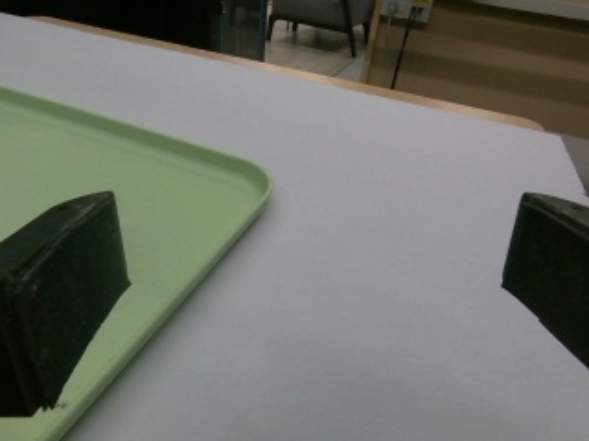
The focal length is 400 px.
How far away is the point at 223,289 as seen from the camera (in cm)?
19.5

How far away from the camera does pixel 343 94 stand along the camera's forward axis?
438 millimetres

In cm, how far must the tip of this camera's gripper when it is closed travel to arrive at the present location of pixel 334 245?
11.7

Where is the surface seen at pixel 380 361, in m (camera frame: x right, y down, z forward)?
(0.036, 0.060, 0.169)

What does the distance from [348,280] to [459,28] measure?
1440mm

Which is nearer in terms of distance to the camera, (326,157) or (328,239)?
(328,239)

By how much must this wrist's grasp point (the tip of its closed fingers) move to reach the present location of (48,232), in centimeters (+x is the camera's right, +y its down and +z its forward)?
(-5.3, -0.4, -4.0)

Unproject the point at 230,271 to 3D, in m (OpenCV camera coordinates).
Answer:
(-0.033, 0.026, 0.206)

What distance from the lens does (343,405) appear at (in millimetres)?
153

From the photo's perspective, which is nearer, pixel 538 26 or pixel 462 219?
pixel 462 219

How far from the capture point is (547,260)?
82 millimetres

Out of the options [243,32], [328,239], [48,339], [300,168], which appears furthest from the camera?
[243,32]

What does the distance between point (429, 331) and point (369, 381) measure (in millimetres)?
42

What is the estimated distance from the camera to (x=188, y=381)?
0.155 meters

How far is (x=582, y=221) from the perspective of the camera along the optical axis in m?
0.075

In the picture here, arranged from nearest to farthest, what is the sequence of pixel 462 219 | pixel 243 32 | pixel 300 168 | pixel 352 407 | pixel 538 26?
pixel 352 407, pixel 462 219, pixel 300 168, pixel 538 26, pixel 243 32

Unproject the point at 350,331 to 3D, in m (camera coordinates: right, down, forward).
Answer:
(0.025, 0.050, 0.181)

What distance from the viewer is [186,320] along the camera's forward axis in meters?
0.178

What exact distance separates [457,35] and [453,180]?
4.274 ft

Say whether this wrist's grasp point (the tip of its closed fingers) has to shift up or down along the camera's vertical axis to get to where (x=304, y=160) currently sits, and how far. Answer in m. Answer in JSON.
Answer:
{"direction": "up", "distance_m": 0.052}

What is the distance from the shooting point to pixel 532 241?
86 mm

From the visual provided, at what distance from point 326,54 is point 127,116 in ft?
9.139

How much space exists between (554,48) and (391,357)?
5.067ft

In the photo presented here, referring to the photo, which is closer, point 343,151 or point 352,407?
point 352,407

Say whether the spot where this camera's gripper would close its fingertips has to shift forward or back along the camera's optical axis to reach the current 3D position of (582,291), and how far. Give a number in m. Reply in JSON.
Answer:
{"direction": "back", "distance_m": 0.039}

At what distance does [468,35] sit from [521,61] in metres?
0.203

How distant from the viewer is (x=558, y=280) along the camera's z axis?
0.079 meters
